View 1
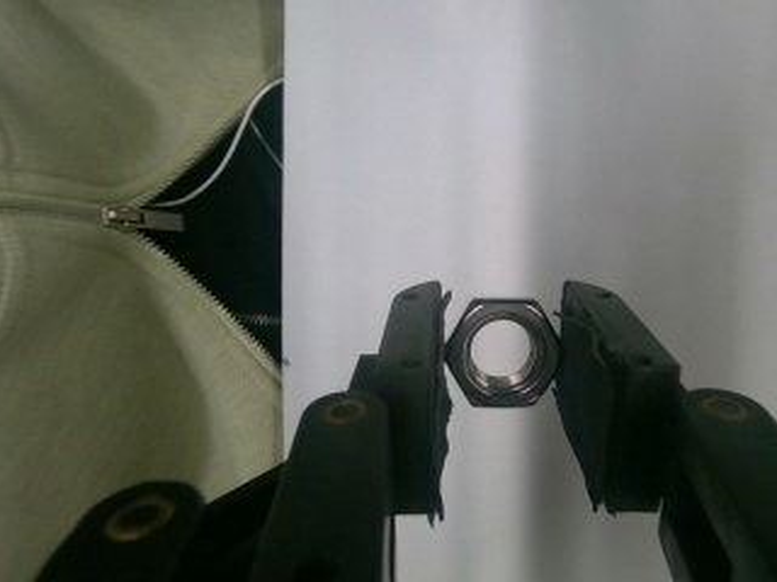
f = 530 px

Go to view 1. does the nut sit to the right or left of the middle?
Right.
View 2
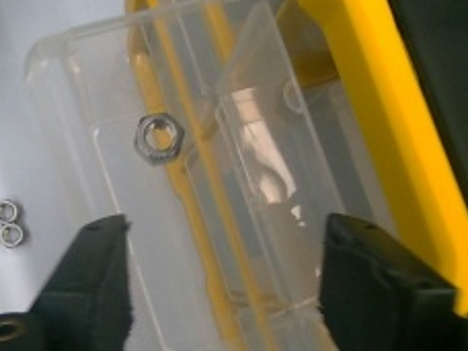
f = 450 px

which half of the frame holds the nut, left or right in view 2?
Left.
